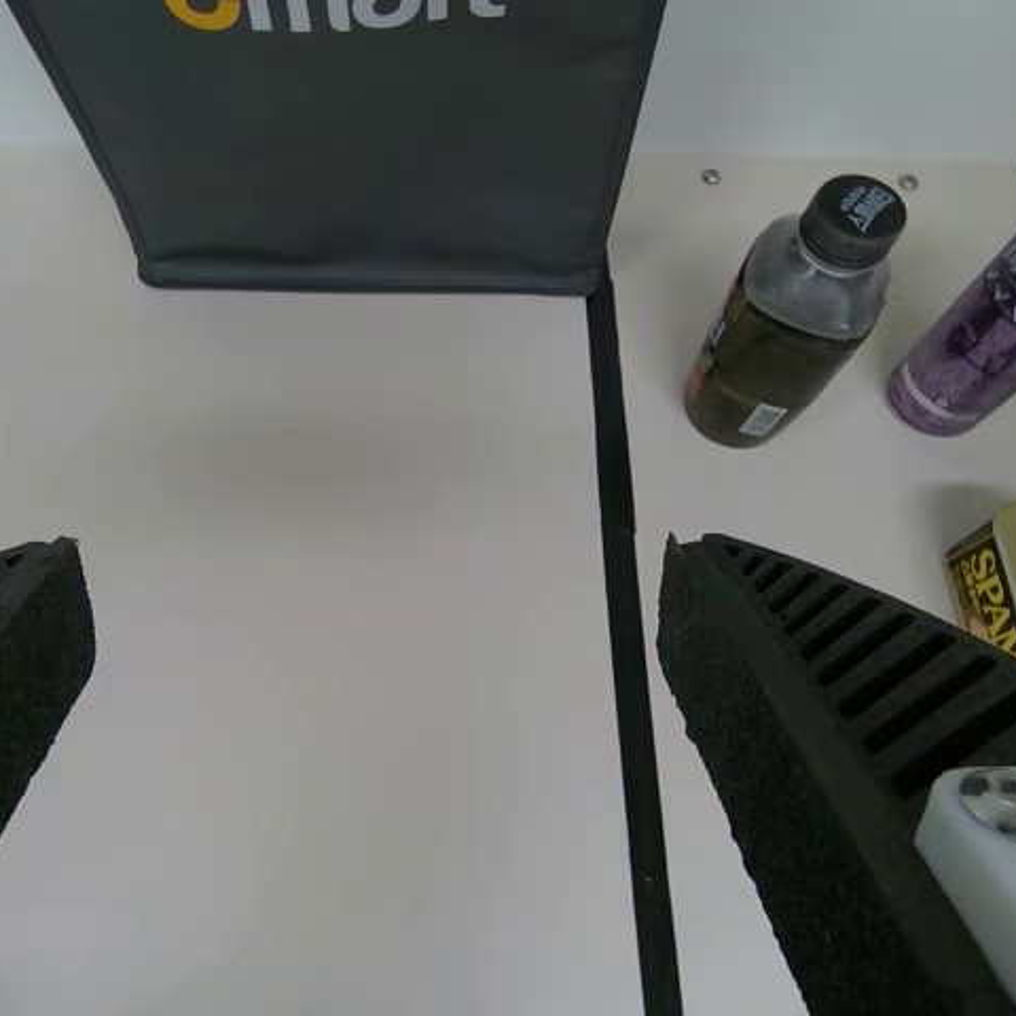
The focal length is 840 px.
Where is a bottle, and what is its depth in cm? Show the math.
Pixel: (807, 295)
Edges: (735, 280), (860, 342)
Size in pixels = √((860 − 735)² + (342 − 280)²) = 140 px
Real size ≈ 6.5 cm
Depth = focal length × real size / size in pixels = 840 × 6.5 / 140 = 39.0 cm
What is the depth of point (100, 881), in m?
0.393
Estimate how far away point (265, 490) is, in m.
0.481
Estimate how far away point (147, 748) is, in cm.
42.0
